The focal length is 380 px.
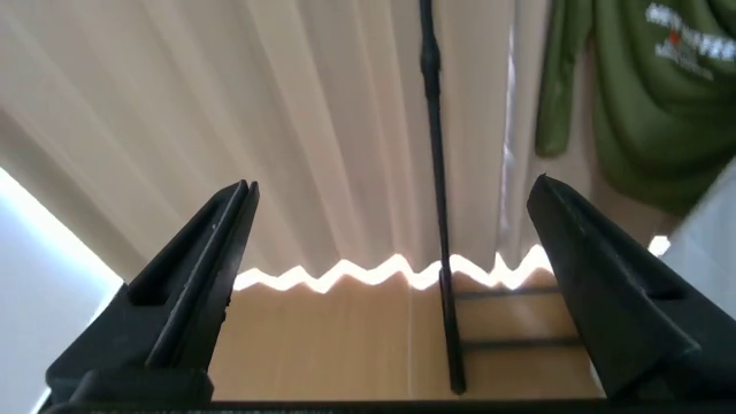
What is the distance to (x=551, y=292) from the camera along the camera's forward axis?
1201 millimetres

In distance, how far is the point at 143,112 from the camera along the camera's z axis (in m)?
0.95

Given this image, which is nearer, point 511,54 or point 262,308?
point 511,54

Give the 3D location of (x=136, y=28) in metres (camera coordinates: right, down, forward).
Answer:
(-0.483, -0.382, 0.801)

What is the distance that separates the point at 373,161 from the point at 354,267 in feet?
1.63

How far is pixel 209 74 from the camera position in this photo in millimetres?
839

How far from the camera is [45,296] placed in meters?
1.30

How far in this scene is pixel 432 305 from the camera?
1.27 metres

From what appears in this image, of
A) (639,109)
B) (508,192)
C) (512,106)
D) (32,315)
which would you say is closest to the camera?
(639,109)

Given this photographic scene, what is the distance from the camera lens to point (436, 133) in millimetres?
710

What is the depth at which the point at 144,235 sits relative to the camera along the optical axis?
133.8 centimetres

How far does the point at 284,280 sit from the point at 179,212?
0.45 meters

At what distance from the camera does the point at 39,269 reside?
4.175ft

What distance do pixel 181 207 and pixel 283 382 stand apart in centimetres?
64.7

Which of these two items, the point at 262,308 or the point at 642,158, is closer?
the point at 642,158

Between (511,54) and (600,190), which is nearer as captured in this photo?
(511,54)

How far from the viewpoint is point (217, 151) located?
1014 millimetres

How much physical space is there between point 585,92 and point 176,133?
988mm

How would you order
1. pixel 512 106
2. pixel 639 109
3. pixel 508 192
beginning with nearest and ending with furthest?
1. pixel 639 109
2. pixel 512 106
3. pixel 508 192

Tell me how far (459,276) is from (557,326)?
1.090 ft

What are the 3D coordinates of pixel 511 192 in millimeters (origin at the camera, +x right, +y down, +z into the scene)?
(399, -39, 1012)

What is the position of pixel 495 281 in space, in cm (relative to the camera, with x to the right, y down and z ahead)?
(44.7, 25.0, 127.0)

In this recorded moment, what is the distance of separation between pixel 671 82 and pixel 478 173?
0.45 m
